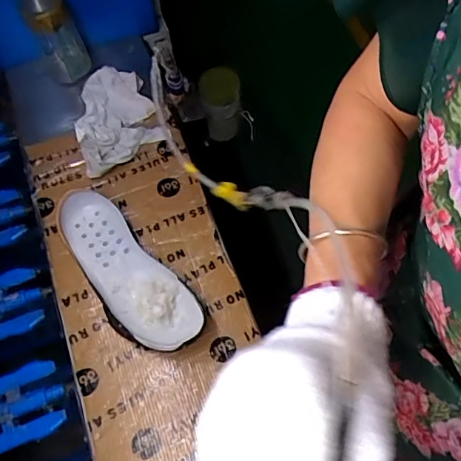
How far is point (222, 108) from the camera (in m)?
0.847
